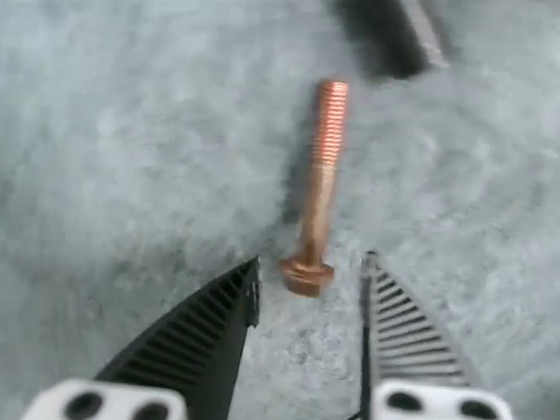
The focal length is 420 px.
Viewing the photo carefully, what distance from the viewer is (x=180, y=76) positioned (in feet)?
0.474

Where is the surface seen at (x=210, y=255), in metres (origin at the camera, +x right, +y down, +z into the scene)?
(-0.029, 0.019, 0.175)

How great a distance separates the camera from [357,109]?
0.147 metres

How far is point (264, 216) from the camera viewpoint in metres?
0.166

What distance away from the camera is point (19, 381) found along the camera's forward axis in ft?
0.700

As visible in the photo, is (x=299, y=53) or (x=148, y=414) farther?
(x=299, y=53)

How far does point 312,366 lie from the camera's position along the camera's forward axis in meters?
0.199

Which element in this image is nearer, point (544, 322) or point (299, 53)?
point (299, 53)

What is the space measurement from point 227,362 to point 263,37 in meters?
0.101

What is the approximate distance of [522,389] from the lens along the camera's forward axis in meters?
0.198

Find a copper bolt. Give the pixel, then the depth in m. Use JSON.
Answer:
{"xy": [321, 172], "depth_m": 0.149}

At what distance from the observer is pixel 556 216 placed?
0.530 feet

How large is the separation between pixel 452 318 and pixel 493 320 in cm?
1.8

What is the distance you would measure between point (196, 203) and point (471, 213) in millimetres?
107

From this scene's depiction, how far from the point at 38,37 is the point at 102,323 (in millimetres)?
123

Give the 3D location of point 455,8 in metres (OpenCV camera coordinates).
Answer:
(0.056, -0.064, 0.133)

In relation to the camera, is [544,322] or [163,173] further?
[544,322]

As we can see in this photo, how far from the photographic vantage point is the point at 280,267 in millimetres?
176
